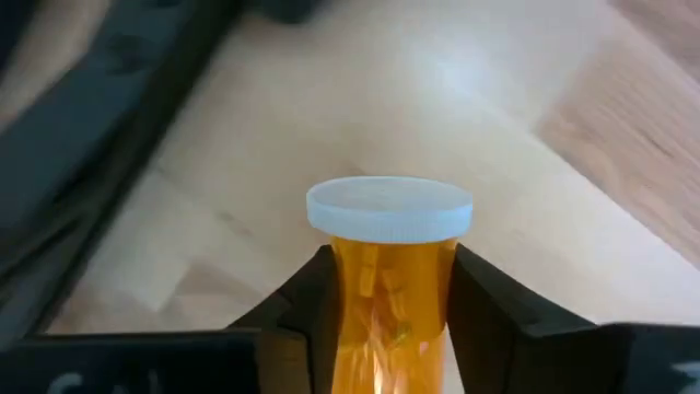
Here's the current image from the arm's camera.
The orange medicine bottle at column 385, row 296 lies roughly 2 cm from the fingertips.
